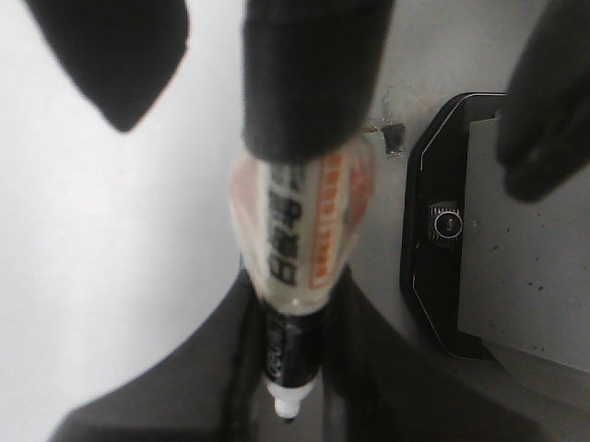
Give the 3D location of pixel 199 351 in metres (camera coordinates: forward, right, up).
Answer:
(0.080, -0.017, -0.027)

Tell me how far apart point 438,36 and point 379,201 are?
15.47 inches

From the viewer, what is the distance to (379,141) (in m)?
1.015

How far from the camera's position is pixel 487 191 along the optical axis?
0.739 metres

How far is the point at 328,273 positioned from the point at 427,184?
0.845 m

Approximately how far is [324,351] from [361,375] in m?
0.027

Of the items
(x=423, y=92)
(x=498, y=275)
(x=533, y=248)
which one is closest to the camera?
(x=533, y=248)

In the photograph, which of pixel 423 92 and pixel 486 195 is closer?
pixel 486 195

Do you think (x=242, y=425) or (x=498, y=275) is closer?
(x=242, y=425)

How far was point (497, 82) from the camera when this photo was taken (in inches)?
39.22

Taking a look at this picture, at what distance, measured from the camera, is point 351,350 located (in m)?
0.085

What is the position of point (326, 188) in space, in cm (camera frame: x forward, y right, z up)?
(8.3, 0.6, 0.2)

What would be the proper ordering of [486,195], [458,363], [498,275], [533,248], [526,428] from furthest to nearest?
[458,363], [486,195], [498,275], [533,248], [526,428]

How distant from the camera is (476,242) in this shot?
2.494 feet

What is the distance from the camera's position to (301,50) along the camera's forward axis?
0.225ft

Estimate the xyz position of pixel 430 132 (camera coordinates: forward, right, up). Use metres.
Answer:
(0.943, 0.279, 0.143)

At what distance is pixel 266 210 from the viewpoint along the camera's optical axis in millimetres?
87

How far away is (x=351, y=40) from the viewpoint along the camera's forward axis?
6.9 centimetres

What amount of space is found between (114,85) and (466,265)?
0.797m

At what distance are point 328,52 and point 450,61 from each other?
104.2 cm

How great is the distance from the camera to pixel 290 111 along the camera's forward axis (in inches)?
2.91

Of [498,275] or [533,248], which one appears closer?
[533,248]
